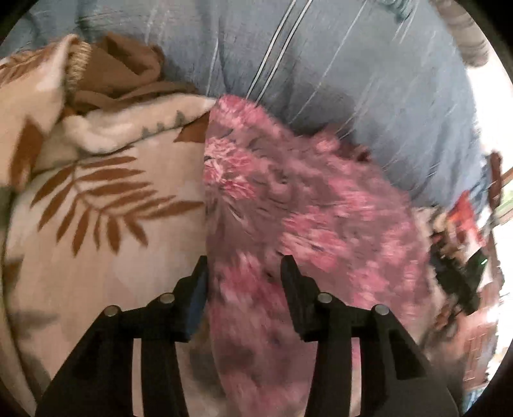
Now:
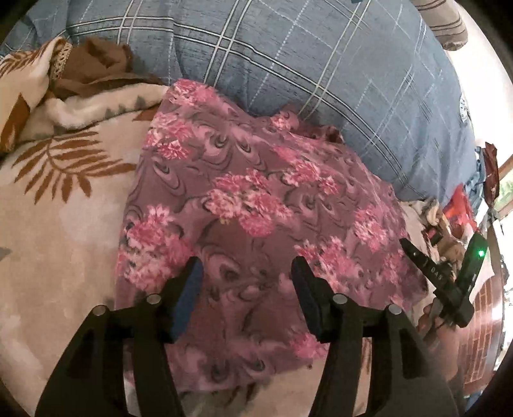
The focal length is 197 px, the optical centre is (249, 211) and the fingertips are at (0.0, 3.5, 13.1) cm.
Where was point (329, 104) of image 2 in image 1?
[366, 125]
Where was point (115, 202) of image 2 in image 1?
[181, 251]
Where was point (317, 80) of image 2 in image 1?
[358, 101]
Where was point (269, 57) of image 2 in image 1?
[317, 75]
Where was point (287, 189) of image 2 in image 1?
[340, 221]
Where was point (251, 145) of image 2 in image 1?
[309, 178]
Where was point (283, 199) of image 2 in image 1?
[338, 233]
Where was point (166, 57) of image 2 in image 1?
[207, 65]
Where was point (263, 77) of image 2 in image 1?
[309, 95]
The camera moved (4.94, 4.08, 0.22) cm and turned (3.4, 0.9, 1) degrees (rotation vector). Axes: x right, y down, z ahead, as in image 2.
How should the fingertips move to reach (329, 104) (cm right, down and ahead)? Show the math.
Same point in image 1: (366, 125)
Lens distortion: large, but it has little effect on this depth
Without the rotation = (366, 125) rotated by (-3.4, -0.9, -1) degrees = (358, 137)
Parallax in y = 137 - 104 = 33 px
Pixels from centre = 137 - 211 = -74 px
Depth = (focal length * move down - pixels from centre * move ahead) / parallax = (197 * 4.08 - (-74) * 0.22) / 33 = (803.76 - (-16.28)) / 33 = 820.04 / 33 = 24.8 cm
Right of the camera ~ 12.1 cm
Down from the camera ~ -16.0 cm
From the fingertips = (right, down, depth) - fingertips = (12.1, -16.0, 24.8) - (0.0, 3.5, 13.1) = (12.1, -19.5, 11.7) cm
Between the fingers? no
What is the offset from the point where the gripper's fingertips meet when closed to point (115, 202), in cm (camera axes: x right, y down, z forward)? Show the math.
Same point in image 1: (181, 251)
Lens distortion: too large to triangulate
Estimated depth ~ 11.7 cm
Right of the camera ~ -9.6 cm
Down from the camera ~ -0.6 cm
From the fingertips = (right, down, depth) - fingertips = (-9.6, -0.6, 11.7) - (0.0, 3.5, 13.1) = (-9.6, -4.1, -1.4) cm
Between the fingers? no
